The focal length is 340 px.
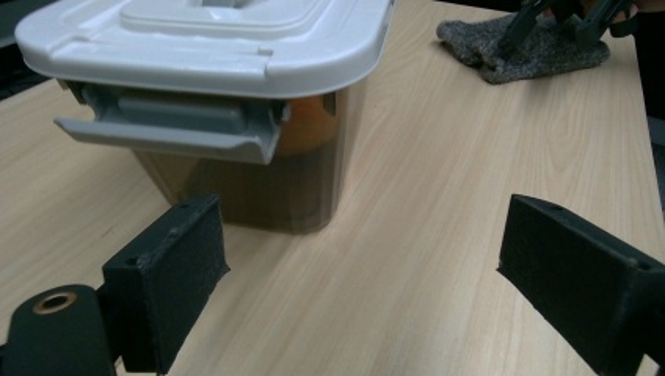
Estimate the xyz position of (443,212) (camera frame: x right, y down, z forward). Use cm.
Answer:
(8.1, 1.8, 24.9)

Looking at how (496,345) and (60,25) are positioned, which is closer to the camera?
(60,25)

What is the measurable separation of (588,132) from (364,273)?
26.1cm

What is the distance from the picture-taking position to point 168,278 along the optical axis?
0.222ft

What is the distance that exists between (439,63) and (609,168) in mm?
213

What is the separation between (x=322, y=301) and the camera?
20.3cm

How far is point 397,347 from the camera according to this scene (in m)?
0.18

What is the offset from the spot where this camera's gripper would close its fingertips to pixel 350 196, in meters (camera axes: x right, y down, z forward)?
(0.004, -0.001, 0.148)

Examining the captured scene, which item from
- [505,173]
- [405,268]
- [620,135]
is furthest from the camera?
[620,135]

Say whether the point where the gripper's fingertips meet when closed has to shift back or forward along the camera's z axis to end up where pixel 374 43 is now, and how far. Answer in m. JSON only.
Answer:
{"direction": "forward", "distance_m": 0.028}

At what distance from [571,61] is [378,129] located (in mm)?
249

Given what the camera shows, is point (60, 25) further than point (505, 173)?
No

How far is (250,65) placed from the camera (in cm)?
12.9

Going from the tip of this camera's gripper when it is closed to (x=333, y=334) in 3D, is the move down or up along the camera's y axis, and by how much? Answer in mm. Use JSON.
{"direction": "down", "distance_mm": 74}

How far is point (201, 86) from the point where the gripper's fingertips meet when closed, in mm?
80

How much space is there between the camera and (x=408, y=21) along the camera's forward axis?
1.650 ft

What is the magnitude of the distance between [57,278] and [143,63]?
0.544ft

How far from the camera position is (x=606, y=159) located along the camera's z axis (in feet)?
0.94

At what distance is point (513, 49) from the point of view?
370mm

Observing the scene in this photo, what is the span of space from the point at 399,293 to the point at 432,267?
3.0 centimetres

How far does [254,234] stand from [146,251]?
17.5 centimetres

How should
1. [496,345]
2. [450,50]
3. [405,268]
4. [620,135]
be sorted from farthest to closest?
[450,50] > [620,135] > [405,268] > [496,345]

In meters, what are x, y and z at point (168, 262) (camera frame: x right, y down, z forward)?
(-0.033, 0.015, 0.068)

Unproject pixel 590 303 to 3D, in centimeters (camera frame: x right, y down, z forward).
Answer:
(5.3, 2.4, 6.9)

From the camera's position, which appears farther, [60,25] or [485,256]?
[485,256]

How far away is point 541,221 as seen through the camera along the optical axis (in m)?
0.08

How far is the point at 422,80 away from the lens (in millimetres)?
382
